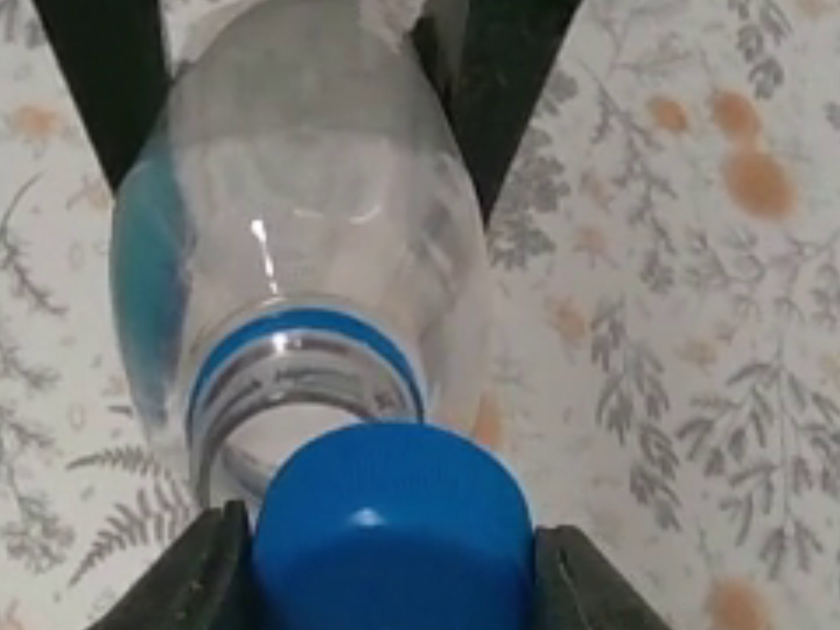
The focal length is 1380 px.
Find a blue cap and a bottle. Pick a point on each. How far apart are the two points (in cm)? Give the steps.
Blue cap: at (393, 523), depth ~ 13.5 cm
Bottle: at (302, 274), depth ~ 18.0 cm
Gap across the image ~ 3.0 cm
Depth gap = 18.0 - 13.5 = 4.5 cm
Straight-line distance = sqrt(gap across the image**2 + depth gap**2) = sqrt(3.0**2 + 4.5**2) = 5.4 cm
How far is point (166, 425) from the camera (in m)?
0.197
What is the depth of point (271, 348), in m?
0.169
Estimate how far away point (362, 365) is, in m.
0.168
